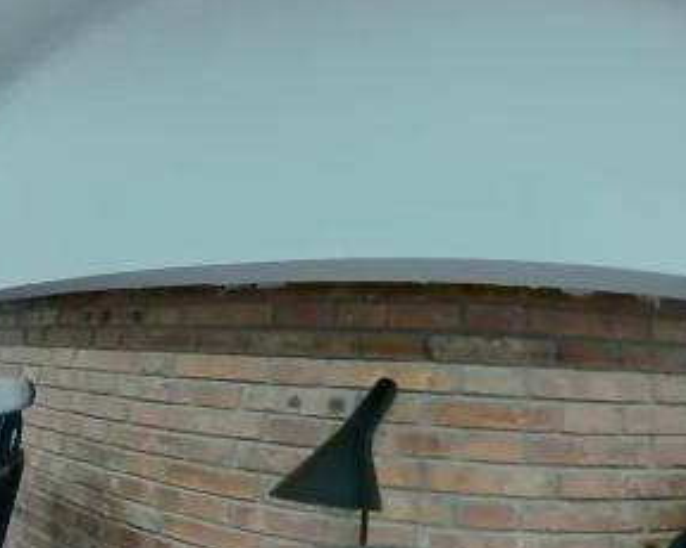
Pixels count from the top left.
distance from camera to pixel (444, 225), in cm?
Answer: That's 58.3 cm.
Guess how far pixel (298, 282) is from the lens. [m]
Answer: About 0.767 m.
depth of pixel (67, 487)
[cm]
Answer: The depth is 71.5 cm.
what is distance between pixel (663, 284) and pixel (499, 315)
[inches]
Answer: Approximately 11.9 in.
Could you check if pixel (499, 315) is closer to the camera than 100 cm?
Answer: Yes.
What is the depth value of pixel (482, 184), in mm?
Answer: Roughly 598 mm from the viewpoint.
